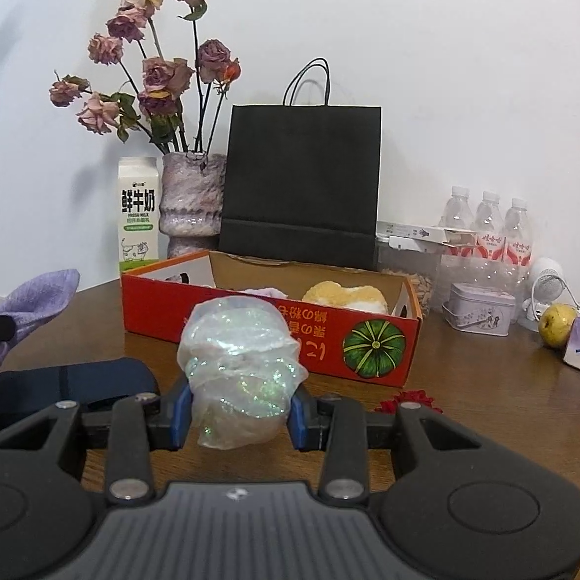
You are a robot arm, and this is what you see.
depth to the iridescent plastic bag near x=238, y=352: 0.124 m.
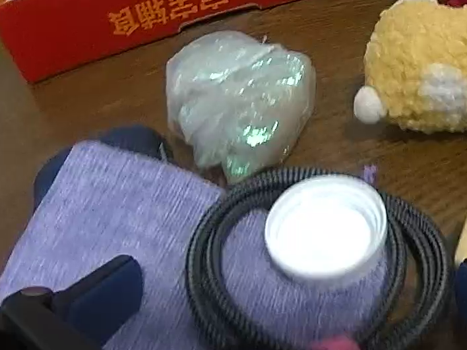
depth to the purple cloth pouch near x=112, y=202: 0.178 m.
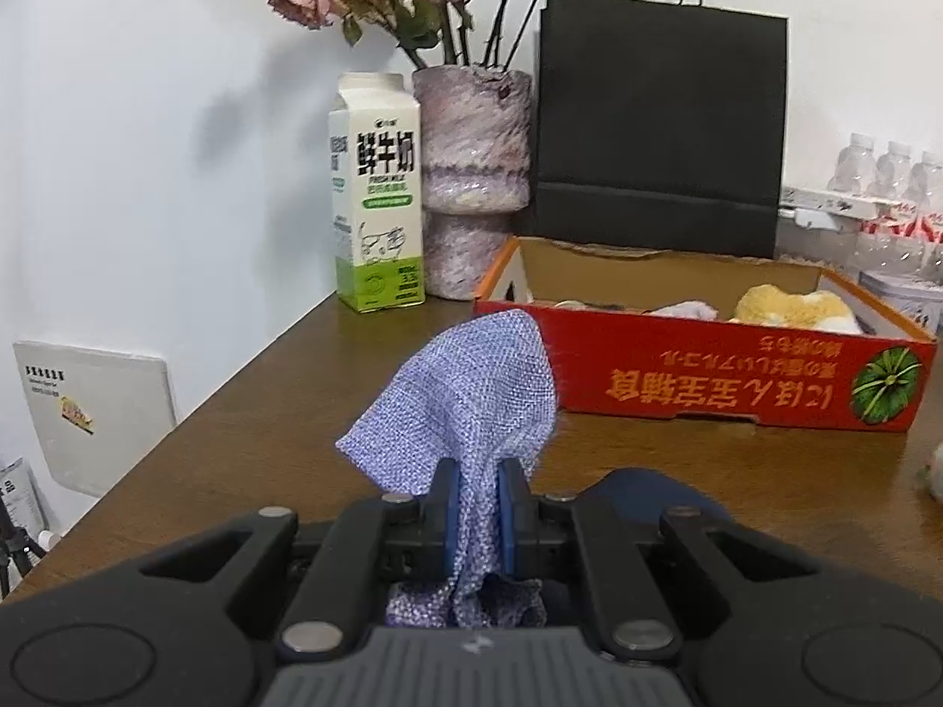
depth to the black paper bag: 0.505 m.
